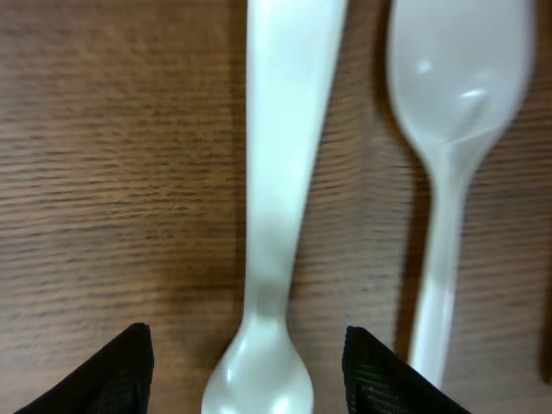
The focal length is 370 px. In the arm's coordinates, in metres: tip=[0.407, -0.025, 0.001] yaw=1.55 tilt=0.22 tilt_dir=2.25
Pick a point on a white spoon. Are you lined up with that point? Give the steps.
White spoon: at (459, 64)
Spot straight below the gripper: (238, 311)
Offset right in the image ≈ 0.055 m
Offset up in the image ≈ 0.068 m
Image right, in the arm's axes = (cos(yaw), sin(yaw)) = (cos(1.55), sin(1.55)) = (0.021, 1.000)
Image up, in the arm's axes = (-sin(yaw), cos(yaw)) = (-1.000, 0.021)
Move = offset right × image right + offset up × image up = 0.055 × (0.021, 1.000) + 0.068 × (-1.000, 0.021) = (-0.067, 0.056) m
New position = tip + move = (0.407, -0.025) + (-0.067, 0.056) = (0.340, 0.031) m
Length of the move = √((-0.067)² + 0.056²) = 0.087 m
Lined up (within 0.02 m)? 0.087 ≥ 0.02, so no
